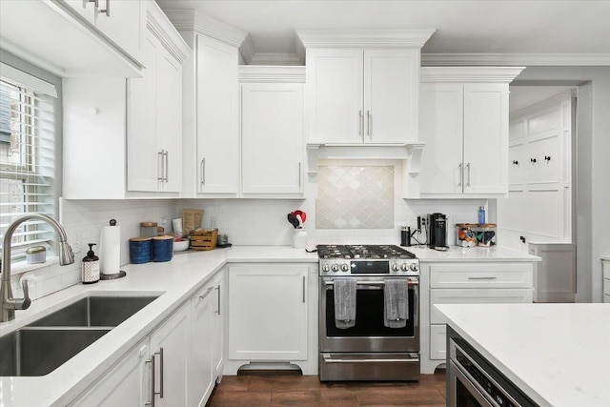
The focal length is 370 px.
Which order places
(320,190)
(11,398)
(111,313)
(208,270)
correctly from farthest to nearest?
1. (320,190)
2. (208,270)
3. (111,313)
4. (11,398)

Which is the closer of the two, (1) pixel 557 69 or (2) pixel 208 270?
(2) pixel 208 270

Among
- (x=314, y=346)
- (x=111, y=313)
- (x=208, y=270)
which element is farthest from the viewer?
(x=314, y=346)

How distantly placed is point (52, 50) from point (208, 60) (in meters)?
1.46

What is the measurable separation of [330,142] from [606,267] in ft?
9.65

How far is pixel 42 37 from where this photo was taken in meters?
1.42

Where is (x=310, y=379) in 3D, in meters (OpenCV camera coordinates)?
(0.04, 1.32, 2.80)

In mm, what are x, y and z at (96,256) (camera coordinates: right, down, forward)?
(-1126, 289, 2020)

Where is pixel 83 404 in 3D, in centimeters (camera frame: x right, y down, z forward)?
(-60, 54, 101)

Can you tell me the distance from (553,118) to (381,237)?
3.09 m

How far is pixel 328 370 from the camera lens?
2.73 metres

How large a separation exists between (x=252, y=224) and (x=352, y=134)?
1223 mm

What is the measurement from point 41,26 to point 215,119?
1.67m

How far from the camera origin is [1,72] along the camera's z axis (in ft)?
4.96

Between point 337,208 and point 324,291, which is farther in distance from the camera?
point 337,208

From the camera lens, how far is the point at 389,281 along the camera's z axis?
270 centimetres

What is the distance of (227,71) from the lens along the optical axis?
3.00 m

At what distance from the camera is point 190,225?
3291 millimetres

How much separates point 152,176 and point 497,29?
281 cm

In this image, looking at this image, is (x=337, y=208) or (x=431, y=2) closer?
(x=431, y=2)

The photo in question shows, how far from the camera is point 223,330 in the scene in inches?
109

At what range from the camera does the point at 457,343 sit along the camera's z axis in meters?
1.35

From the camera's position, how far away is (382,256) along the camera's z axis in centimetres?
281
